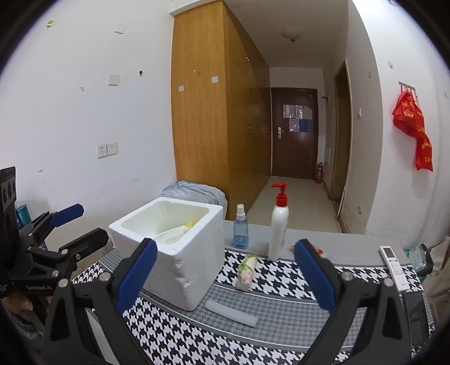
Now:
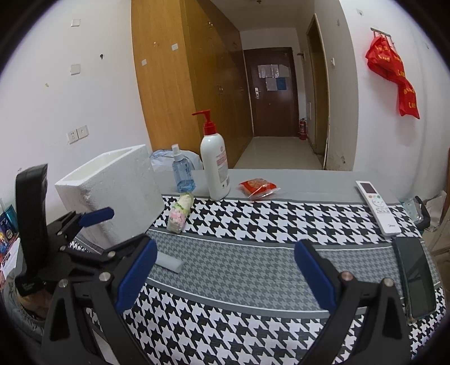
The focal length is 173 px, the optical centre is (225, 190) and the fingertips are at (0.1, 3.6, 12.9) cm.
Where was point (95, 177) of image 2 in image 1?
[187, 246]
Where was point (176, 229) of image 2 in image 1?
[246, 289]
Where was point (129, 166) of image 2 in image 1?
[211, 230]
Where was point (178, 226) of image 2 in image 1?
[248, 286]
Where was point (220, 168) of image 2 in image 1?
[283, 235]
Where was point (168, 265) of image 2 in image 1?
[245, 321]
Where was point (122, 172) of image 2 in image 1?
[206, 236]
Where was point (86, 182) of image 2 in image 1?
[180, 252]
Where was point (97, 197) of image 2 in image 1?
[187, 264]
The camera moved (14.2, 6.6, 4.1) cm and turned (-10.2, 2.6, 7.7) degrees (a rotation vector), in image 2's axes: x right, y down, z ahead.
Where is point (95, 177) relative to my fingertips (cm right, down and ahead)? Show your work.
Match in image 1: (187, 246)
Lens distortion: too large to triangulate
Depth by eye ~ 20.9 cm
Right of the camera ~ -19.9 cm
Down from the camera ~ -2.0 cm
From the fingertips = (right, down, depth) - fingertips = (-19.9, -2.0, 20.9) - (0.1, 3.6, 12.9) = (-20.0, -5.6, 8.0) cm
Between the fingers? no
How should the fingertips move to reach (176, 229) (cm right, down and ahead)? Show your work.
Match in image 1: (246, 289)
Lens distortion: too large to triangulate
Depth by eye ~ 30.6 cm
Right of the camera ~ -9.0 cm
Down from the camera ~ 7.2 cm
From the fingertips = (right, down, depth) - fingertips = (-9.0, 7.2, 30.6) - (0.1, 3.6, 12.9) = (-9.1, 3.6, 17.7) cm
Between the fingers? no
